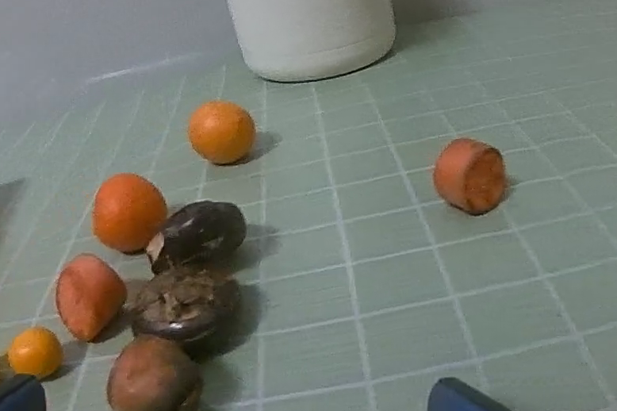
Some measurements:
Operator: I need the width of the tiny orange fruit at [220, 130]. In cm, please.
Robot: Looks like 3.9 cm.
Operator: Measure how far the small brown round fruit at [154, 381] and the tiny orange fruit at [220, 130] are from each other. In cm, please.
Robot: 18.8 cm
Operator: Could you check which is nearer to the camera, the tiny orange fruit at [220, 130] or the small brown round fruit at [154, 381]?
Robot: The small brown round fruit is closer.
